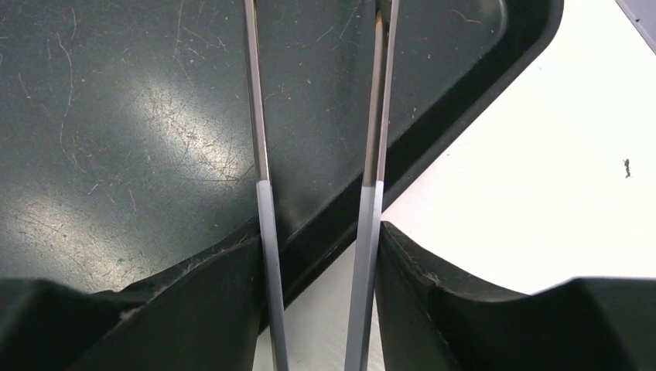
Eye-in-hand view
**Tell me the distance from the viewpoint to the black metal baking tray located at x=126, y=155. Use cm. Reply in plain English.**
The depth is 14.2 cm.

